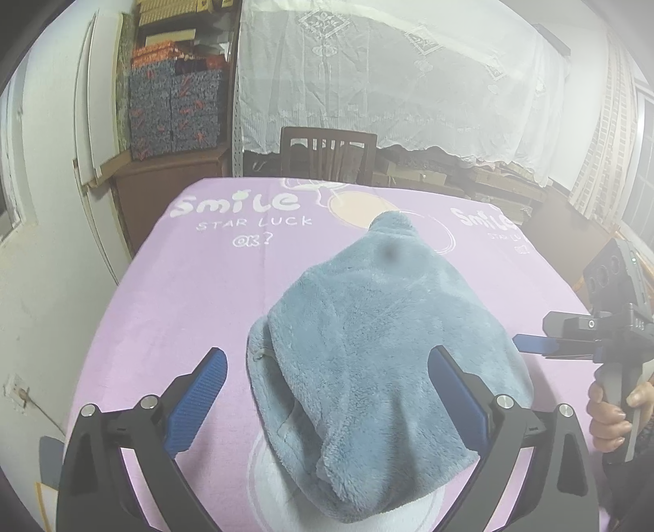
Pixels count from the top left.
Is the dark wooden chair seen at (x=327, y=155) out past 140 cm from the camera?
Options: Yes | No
No
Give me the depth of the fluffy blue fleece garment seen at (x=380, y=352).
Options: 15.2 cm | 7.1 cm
15.2 cm
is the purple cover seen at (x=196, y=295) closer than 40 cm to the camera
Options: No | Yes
Yes
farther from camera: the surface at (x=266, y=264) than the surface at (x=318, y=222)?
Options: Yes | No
No
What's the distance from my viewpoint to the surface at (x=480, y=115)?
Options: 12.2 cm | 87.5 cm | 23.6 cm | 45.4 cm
87.5 cm
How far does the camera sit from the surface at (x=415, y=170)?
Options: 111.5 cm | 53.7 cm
111.5 cm
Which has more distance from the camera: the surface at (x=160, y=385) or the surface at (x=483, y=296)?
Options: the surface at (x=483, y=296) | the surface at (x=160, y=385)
the surface at (x=483, y=296)
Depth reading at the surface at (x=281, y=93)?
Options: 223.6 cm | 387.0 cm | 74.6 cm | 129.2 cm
74.6 cm
